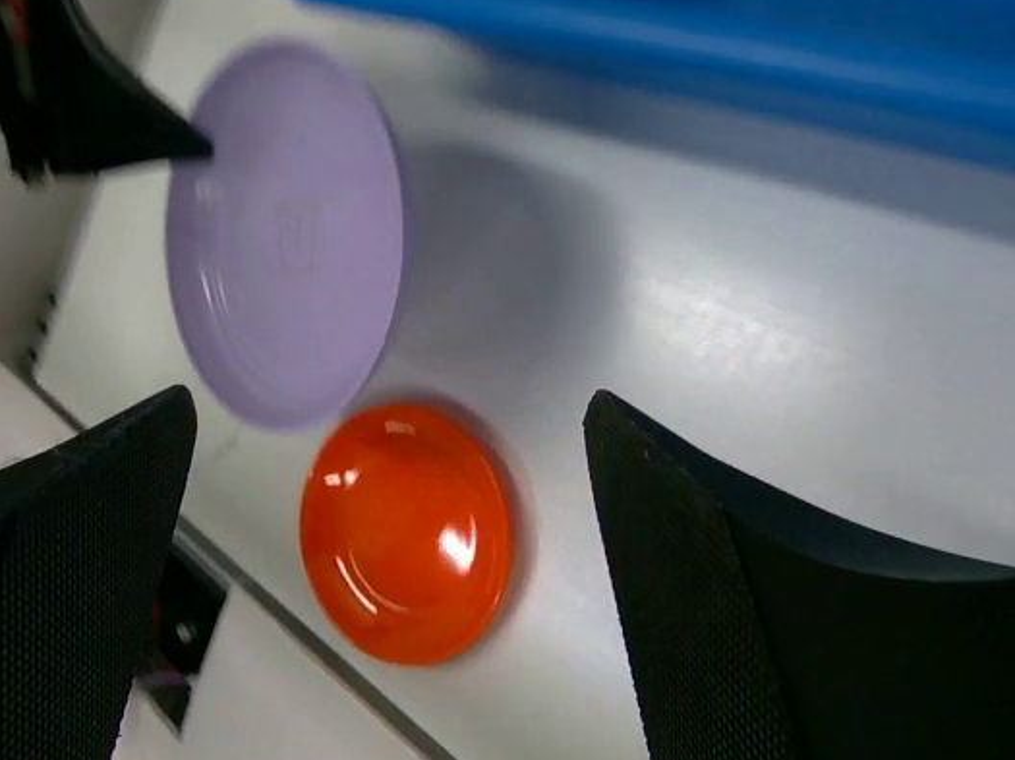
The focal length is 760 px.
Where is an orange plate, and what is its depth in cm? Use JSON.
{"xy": [405, 530], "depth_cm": 45.6}
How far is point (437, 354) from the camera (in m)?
0.469
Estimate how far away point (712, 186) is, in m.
0.391
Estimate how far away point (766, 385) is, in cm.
36.4
